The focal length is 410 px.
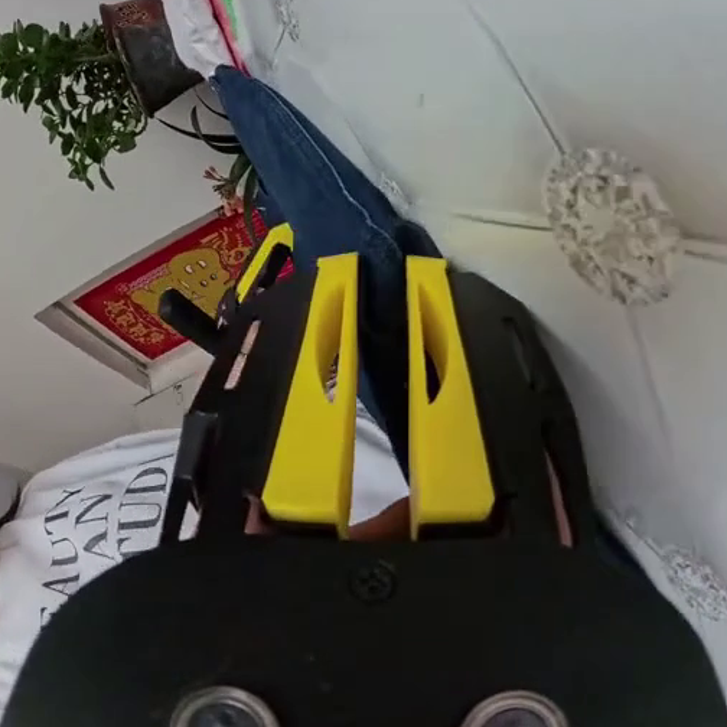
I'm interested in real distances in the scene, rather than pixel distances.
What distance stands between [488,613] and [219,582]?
0.036 metres

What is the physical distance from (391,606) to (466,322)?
64 millimetres

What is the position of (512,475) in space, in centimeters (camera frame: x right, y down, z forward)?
(2.6, 2.0, 6.9)

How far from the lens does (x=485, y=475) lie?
70mm

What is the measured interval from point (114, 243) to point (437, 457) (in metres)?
1.730

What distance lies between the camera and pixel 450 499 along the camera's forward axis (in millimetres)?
68

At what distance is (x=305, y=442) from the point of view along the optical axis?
2.95 inches

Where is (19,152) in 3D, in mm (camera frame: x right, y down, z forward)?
(-1128, -613, 899)

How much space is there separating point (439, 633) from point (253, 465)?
0.135 ft

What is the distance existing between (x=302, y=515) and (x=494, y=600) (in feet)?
0.107

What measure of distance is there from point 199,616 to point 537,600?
0.045 m

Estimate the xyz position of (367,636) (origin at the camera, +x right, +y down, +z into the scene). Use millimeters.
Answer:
(1, 36, 48)

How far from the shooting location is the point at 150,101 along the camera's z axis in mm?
641

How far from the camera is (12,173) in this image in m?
0.941

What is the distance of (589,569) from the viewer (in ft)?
0.172

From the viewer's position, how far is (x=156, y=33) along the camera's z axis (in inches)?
21.42

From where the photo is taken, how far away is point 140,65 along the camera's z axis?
1.842ft

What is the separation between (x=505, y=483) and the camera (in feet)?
0.225
